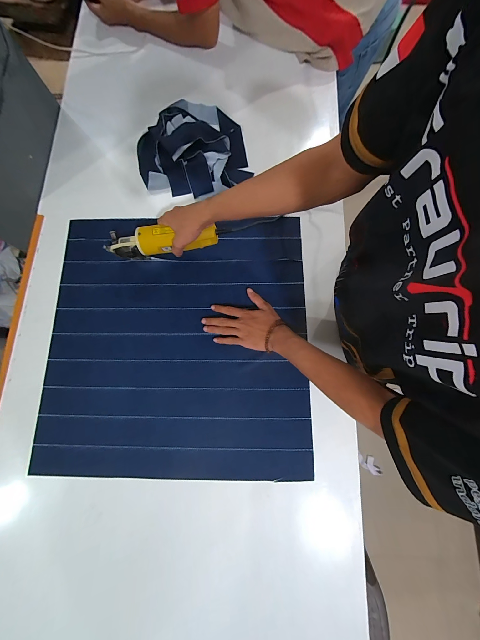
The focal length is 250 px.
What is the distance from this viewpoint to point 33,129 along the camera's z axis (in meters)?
0.632

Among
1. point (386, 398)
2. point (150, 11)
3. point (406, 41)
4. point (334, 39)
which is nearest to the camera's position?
point (406, 41)

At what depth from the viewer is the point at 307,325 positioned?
0.570 meters

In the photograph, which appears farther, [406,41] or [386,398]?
[386,398]

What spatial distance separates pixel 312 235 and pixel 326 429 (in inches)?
31.71

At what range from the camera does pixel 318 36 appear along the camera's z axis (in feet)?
2.227

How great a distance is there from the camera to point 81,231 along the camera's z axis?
0.639 m

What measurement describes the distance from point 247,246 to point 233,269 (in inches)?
2.75

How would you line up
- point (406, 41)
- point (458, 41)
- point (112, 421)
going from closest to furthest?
point (458, 41) → point (406, 41) → point (112, 421)

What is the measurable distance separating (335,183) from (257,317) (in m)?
0.277

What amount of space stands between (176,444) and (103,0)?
3.999ft

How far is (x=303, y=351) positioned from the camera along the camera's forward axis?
1.510 feet

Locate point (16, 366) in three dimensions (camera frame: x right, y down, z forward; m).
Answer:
(-0.499, 0.105, 0.558)

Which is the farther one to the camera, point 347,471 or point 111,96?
point 347,471

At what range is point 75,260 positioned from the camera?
24.52 inches

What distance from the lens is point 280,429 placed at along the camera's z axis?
0.523 metres

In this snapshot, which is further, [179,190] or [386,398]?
[179,190]

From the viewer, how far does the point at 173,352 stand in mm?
561

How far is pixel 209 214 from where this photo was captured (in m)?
0.454

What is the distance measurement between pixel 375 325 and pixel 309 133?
74.4cm

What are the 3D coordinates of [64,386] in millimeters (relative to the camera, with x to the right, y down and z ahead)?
(-388, 148, 551)

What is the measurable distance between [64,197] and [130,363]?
48.3 cm

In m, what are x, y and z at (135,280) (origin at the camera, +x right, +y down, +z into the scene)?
(-0.251, -0.095, 0.599)
